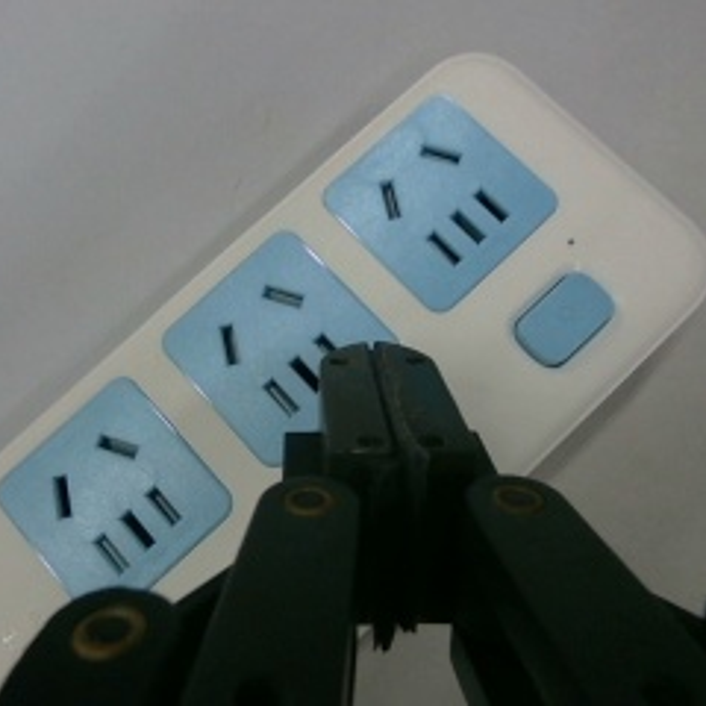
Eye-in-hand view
### What width must the gripper clear to close on the blue switch located at (569, 316) (meters)?
0.012 metres

